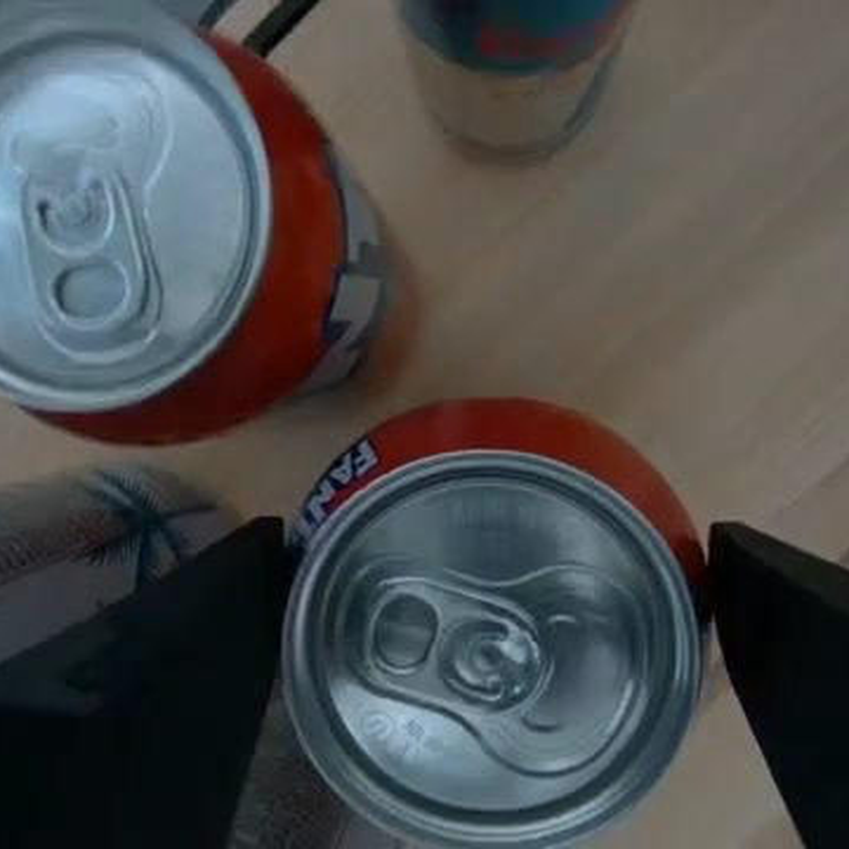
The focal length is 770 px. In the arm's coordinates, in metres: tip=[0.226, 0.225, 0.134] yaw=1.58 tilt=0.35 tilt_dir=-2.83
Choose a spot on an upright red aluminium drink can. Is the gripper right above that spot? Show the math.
Upright red aluminium drink can: at (491, 642)
Where the gripper would land: (519, 564)
Error right in the image ≈ -0.003 m
Error up in the image ≈ -0.005 m
Image right, in the arm's axes = (cos(yaw), sin(yaw)) = (cos(1.58), sin(1.58)) = (-0.009, 1.000)
Image up, in the arm's axes = (-sin(yaw), cos(yaw)) = (-1.000, -0.009)
Move = error right × image right + error up × image up = -0.003 × (-0.009, 1.000) + (-0.005) × (-1.000, -0.009) = (0.005, -0.003) m
Goal = tip + move = (0.226, 0.225) + (0.005, -0.003) = (0.231, 0.222) m
Length of the move = √(0.005² + (-0.003)²) = 0.006 m
Lined up (within 0.02 m)? 0.006 < 0.02, so yes
